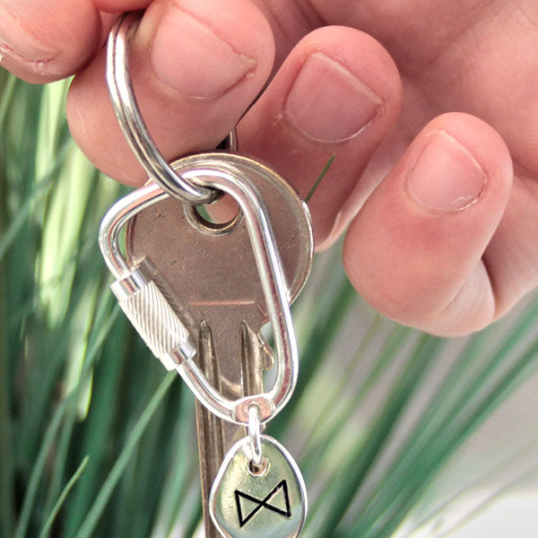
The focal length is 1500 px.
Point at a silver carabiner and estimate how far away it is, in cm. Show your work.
Pixel: (172, 324)
Edge pixels: (155, 184), (261, 420)
Apparent size = √((261 − 155)² + (420 − 184)²) = 259 px
True size ≈ 3.1 cm
Depth = focal length × true size ÷ apparent size = 1500 × 3.1 ÷ 259 = 18.0 cm
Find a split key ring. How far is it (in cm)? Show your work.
Pixel: (142, 129)
Edge pixels: (111, 28), (191, 204)
Apparent size = √((191 − 111)² + (204 − 28)²) = 193 px
True size ≈ 2.3 cm
Depth = focal length × true size ÷ apparent size = 1500 × 2.3 ÷ 193 = 17.9 cm
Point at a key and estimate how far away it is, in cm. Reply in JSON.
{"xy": [222, 321], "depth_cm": 19.3}
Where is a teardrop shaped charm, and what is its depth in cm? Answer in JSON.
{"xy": [258, 498], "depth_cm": 18.1}
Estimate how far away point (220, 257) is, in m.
0.192
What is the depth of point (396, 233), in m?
0.210
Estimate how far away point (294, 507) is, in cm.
18.1
